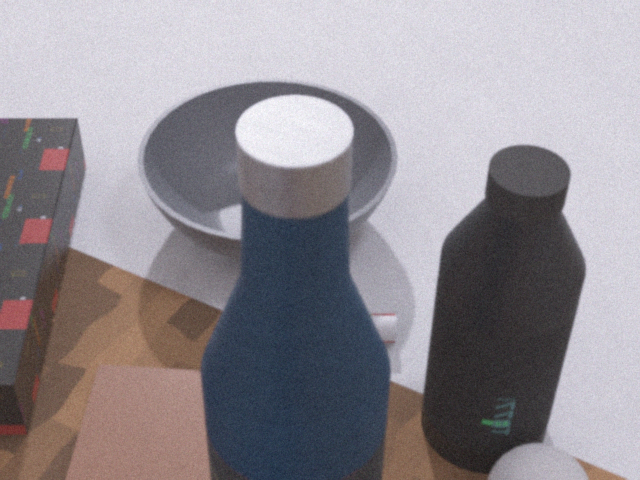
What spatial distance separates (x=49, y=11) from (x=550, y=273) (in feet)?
1.570

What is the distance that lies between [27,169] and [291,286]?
0.316 metres

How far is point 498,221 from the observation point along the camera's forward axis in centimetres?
39.9

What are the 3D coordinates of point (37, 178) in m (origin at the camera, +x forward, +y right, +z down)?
(0.563, -0.148, -0.032)

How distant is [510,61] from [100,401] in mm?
370

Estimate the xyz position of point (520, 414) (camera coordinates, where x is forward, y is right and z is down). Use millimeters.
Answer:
(448, 83, 73)

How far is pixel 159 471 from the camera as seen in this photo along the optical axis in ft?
1.534

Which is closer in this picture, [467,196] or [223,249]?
[223,249]

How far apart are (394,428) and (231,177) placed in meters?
0.192

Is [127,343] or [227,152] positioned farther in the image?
[227,152]

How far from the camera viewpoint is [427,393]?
47.3cm

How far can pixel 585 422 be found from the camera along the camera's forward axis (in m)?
0.497

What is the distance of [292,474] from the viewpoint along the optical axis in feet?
1.075

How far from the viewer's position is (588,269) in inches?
22.48

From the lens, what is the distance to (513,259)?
15.71 inches

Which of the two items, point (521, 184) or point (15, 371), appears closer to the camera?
point (521, 184)

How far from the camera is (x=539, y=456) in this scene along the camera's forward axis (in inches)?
16.98
